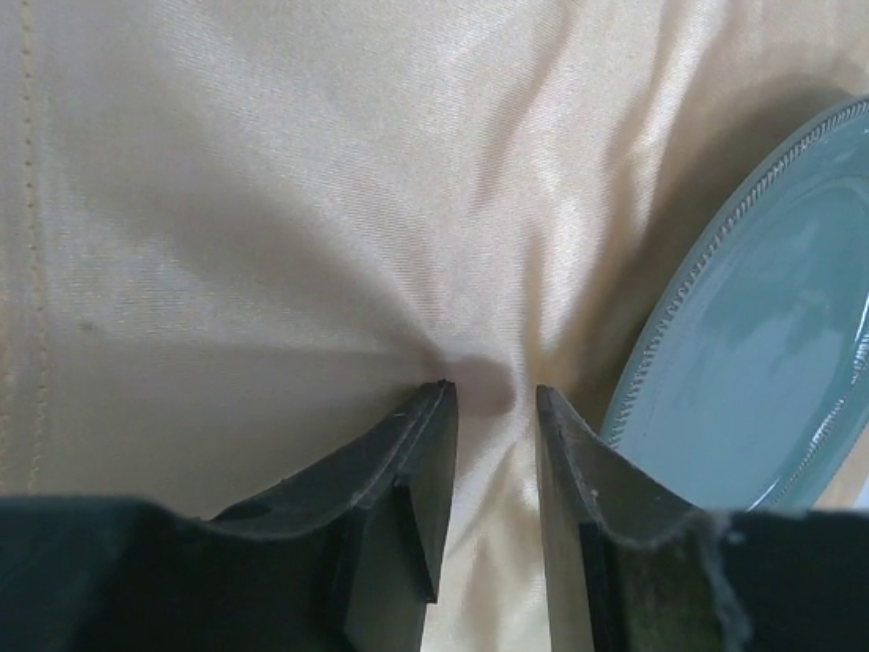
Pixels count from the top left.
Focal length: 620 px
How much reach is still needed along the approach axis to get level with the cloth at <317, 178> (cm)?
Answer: 0.9 cm
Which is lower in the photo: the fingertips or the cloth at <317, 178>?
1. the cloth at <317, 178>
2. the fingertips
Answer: 2
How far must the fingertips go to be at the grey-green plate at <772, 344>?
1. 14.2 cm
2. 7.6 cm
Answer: 1
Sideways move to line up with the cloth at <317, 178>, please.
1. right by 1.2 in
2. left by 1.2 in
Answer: 2
